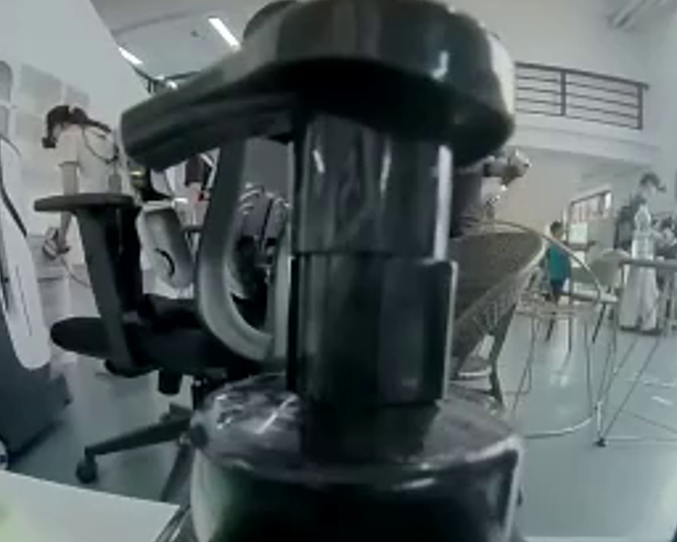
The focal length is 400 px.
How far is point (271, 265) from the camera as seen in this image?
0.887m

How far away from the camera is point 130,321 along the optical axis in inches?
29.46

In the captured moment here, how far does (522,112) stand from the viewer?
5.223 metres

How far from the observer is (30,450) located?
1003mm

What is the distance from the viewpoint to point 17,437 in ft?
3.068

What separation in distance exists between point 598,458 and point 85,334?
150.4 centimetres

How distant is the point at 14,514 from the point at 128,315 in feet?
2.252

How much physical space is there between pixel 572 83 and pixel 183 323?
20.428 feet

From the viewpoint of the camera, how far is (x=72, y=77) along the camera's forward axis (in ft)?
8.538

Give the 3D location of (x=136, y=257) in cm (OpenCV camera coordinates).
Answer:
(-45.8, -4.4, 87.4)

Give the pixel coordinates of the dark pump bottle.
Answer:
(355, 498)

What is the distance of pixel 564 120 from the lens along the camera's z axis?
200.93 inches

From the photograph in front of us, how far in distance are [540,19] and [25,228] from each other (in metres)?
6.395

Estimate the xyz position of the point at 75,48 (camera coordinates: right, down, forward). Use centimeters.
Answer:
(-191.8, -173.9, 264.0)

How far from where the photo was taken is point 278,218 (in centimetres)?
99.5
